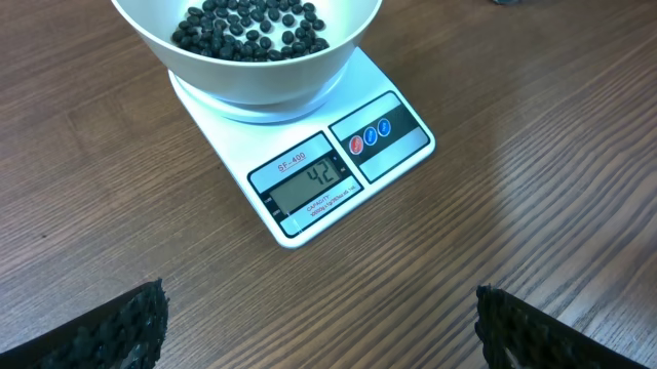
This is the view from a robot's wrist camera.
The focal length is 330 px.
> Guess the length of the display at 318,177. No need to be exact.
~5 cm
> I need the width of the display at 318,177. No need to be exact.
~2 cm
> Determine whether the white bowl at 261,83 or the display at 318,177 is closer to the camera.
The white bowl
